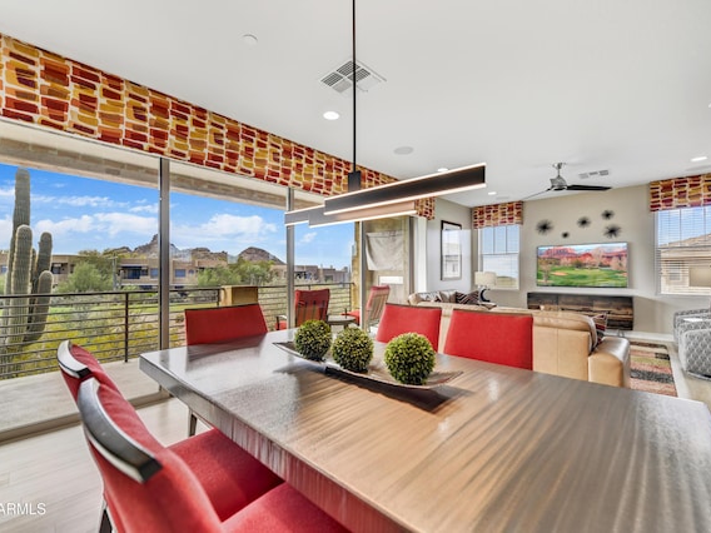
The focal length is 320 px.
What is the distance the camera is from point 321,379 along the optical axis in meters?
1.37

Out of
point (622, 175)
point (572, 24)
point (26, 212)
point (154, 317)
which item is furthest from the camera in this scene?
point (622, 175)

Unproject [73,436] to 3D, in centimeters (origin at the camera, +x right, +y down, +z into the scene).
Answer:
(-205, 123, 235)

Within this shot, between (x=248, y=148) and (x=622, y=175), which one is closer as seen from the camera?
(x=248, y=148)

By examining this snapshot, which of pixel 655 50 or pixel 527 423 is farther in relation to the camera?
pixel 655 50

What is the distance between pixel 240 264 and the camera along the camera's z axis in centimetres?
402

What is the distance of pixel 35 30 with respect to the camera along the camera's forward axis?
6.78ft

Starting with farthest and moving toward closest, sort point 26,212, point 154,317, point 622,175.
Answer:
point 622,175 → point 154,317 → point 26,212

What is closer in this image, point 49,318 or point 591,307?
point 49,318

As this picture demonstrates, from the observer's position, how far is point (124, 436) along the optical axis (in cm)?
49

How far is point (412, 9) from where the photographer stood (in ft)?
6.09

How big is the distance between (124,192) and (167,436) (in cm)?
252

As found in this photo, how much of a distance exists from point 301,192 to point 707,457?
13.2 ft

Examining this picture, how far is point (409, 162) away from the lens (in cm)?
451

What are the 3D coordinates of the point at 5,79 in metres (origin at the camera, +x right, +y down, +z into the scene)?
(-2.29, -1.23, 2.13)

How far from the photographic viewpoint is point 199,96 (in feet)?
9.30

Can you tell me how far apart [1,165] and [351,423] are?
3728mm

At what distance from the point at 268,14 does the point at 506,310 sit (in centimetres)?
324

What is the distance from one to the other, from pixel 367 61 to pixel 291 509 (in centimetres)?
260

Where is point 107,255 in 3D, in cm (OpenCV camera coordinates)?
(-251, -11, 327)

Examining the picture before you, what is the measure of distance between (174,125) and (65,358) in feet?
8.44

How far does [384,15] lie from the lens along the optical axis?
1.90m

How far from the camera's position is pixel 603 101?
2855 mm
